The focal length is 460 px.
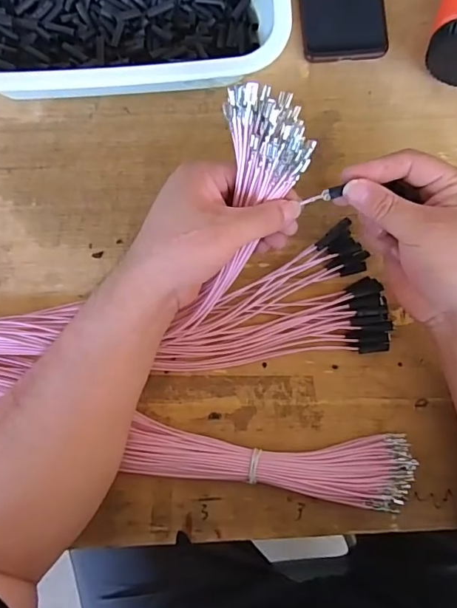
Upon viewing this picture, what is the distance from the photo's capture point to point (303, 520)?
39.0 centimetres

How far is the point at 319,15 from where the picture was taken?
1.362 feet

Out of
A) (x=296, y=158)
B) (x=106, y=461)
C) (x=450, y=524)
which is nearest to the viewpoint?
(x=296, y=158)

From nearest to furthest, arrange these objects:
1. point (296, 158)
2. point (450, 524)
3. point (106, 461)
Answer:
point (296, 158)
point (106, 461)
point (450, 524)

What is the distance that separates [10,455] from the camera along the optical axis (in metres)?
0.309

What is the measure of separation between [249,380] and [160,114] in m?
0.253

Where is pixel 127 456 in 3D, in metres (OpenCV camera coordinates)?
(-0.079, 0.119, 0.366)

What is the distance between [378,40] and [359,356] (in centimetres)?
29.0

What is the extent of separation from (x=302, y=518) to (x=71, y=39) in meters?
0.448

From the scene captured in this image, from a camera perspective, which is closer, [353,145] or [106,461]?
[106,461]

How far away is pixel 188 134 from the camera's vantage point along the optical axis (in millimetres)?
416

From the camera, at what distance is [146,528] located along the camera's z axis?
1.278 feet

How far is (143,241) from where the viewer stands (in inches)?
12.30

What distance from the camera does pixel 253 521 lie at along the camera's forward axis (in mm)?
386

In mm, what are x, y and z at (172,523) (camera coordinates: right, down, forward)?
(-46, 182, 389)

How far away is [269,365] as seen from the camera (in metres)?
0.401

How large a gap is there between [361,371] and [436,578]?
25.9 cm

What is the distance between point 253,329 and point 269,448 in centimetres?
10.2

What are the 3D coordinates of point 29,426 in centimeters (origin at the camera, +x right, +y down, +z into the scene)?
(-13.2, 8.1, 31.2)

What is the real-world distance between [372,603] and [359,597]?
0.054 ft

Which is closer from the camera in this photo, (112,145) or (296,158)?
(296,158)

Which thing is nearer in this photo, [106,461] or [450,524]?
[106,461]

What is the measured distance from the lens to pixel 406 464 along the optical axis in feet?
1.193
